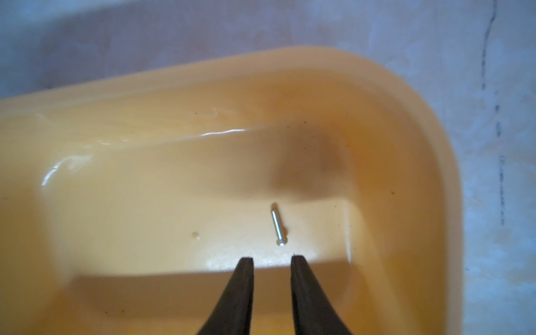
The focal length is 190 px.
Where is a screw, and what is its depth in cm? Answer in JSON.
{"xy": [281, 241], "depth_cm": 13.0}
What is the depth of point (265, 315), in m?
0.140
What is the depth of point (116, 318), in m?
0.152
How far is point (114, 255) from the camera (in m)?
0.143
